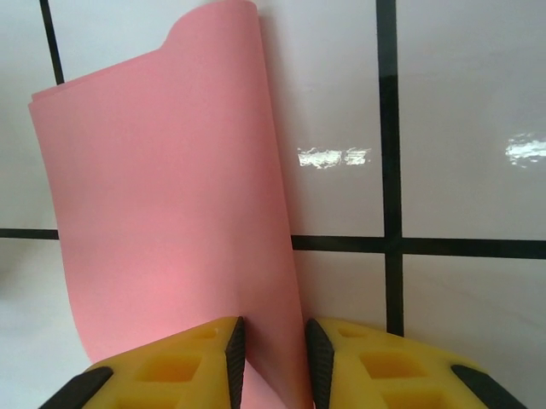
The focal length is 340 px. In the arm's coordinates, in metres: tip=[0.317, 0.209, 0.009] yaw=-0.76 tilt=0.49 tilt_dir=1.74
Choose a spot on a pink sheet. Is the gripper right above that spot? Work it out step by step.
Pink sheet: at (158, 144)
Spot straight below the gripper: (280, 332)
Offset right in the image: about -0.036 m
Offset up in the image: about 0.051 m
Image right, in the arm's axes = (cos(yaw), sin(yaw)) = (cos(-0.76), sin(-0.76)) = (0.725, -0.689)
Image up, in the arm's axes = (-sin(yaw), cos(yaw)) = (0.689, 0.725)
Move = offset right * image right + offset up * image up = -0.036 * (0.725, -0.689) + 0.051 * (0.689, 0.725) = (0.009, 0.062) m
New position = tip + move = (0.317, 0.209) + (0.009, 0.062) = (0.326, 0.271) m
Length of the move = sqrt(0.009^2 + 0.062^2) = 0.063 m
Lined up (within 0.02 m)? 0.063 >= 0.02, so no
